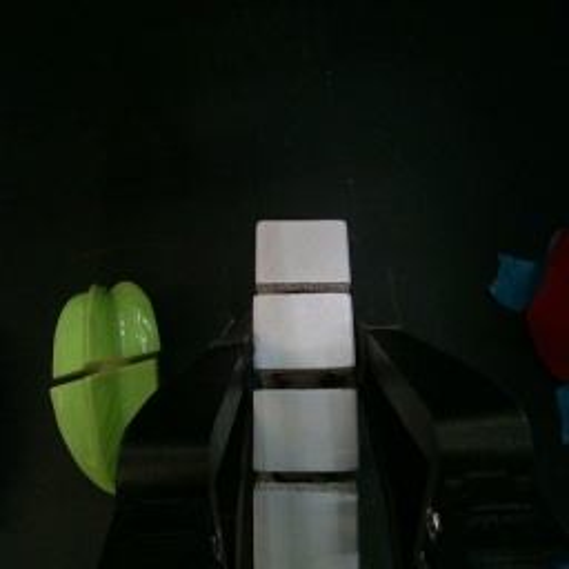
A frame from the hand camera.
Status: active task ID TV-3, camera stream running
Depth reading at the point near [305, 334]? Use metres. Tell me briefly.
Roughly 0.116 m.
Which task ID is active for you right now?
My active task ID is TV-3.
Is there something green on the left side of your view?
Yes, there is.
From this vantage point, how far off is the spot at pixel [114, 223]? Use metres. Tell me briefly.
Depth: 0.199 m.
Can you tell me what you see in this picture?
I see a row of pale, block-like segments between my dark gripper fingers, a shiny green toy fruit split by a gap on the left, and part of a red object with blue pieces on the right, all against a dark surface.
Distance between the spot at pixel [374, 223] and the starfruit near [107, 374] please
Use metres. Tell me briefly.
They're about 0.145 m apart.
